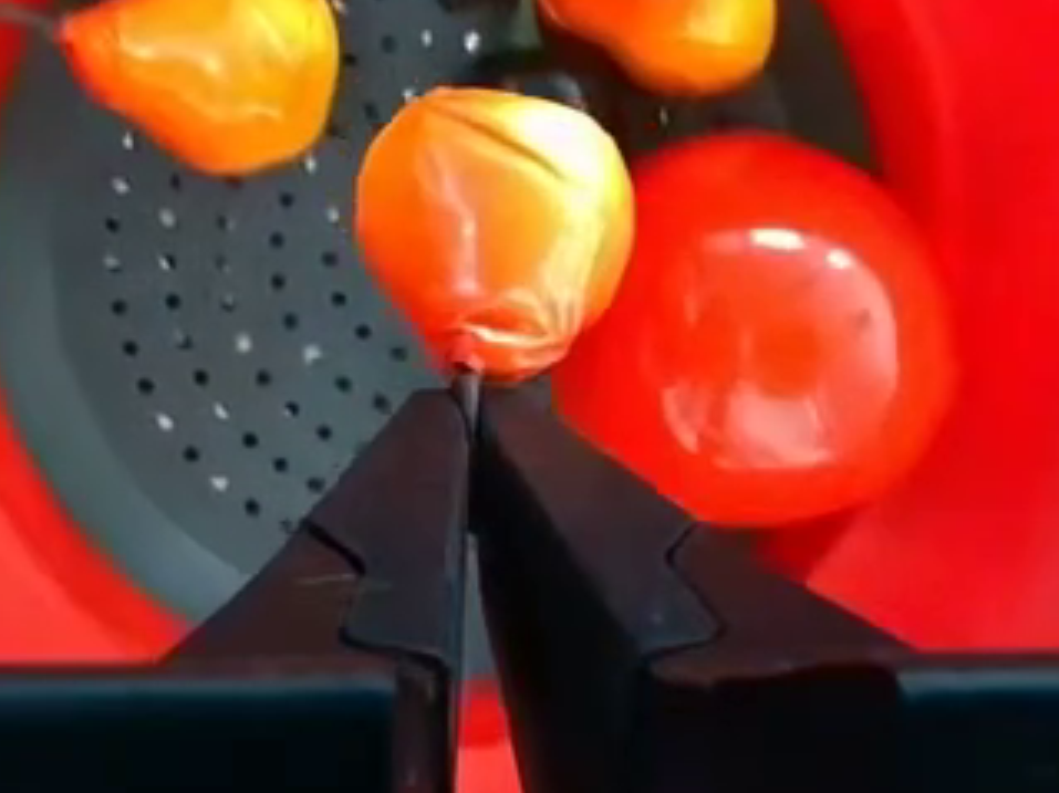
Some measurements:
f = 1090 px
**Question:** If the red round fruit at pixel (771,350) shifted slightly left in the frame, would the horizontal distance between the red round fruit at pixel (771,350) and the small orange fruit at pixel (489,223) shrink?
**Answer:** yes

**Question:** To crop this photo so the red round fruit at pixel (771,350) is cut out but the small orange fruit at pixel (489,223) stays in, which side should be trimmed: right or left?
**Answer:** right

